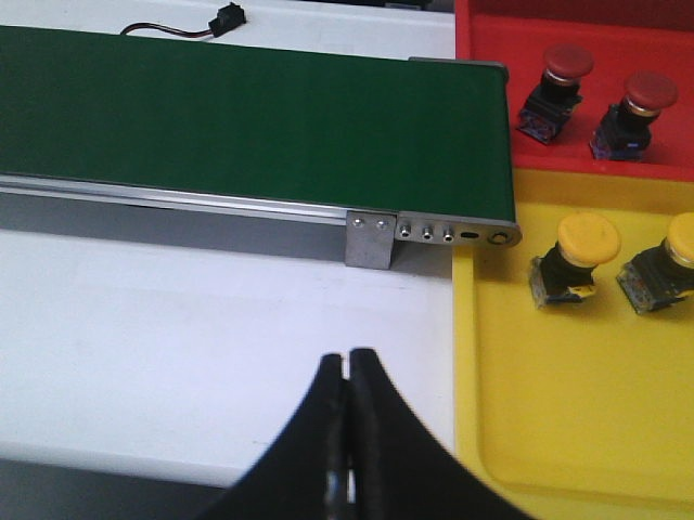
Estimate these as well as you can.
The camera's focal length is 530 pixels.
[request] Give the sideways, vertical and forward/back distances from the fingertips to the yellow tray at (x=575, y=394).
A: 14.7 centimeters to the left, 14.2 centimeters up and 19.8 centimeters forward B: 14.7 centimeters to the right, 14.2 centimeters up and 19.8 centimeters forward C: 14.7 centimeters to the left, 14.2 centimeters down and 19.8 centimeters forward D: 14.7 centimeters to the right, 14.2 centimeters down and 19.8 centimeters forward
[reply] D
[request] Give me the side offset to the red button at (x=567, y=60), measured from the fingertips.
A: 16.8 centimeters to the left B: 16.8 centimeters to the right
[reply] B
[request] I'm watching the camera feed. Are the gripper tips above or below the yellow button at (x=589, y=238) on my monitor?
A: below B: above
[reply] A
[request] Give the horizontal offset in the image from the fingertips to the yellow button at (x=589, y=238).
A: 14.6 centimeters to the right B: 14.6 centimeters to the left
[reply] A
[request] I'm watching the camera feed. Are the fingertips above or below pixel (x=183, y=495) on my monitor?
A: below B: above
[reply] B
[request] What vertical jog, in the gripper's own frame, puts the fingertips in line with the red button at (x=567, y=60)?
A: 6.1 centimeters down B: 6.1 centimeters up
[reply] B
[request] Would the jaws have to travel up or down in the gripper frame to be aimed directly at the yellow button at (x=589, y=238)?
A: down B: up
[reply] A
